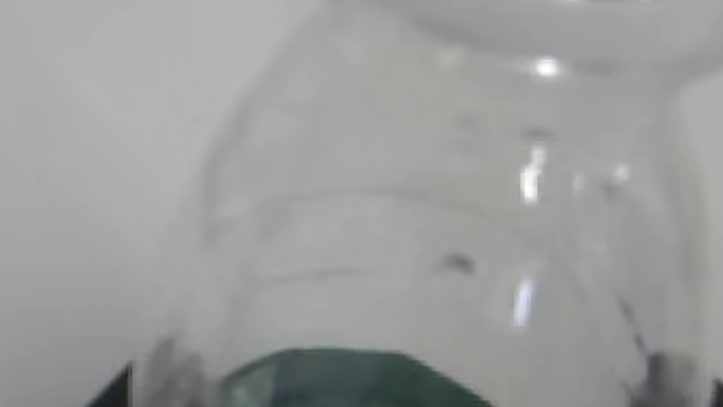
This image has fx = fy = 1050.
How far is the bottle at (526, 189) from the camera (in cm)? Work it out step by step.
Physical size ~ 13.6 cm
Endpoints: (215, 148), (699, 212)
Apparent size = sqrt((699 - 215)**2 + (212 - 148)**2) = 488 px
Depth = focal length * physical size / apparent size = 1050 * 13.6 / 488 = 29.3 cm
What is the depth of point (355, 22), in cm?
34.0
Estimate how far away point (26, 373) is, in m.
0.219
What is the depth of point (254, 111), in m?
0.298
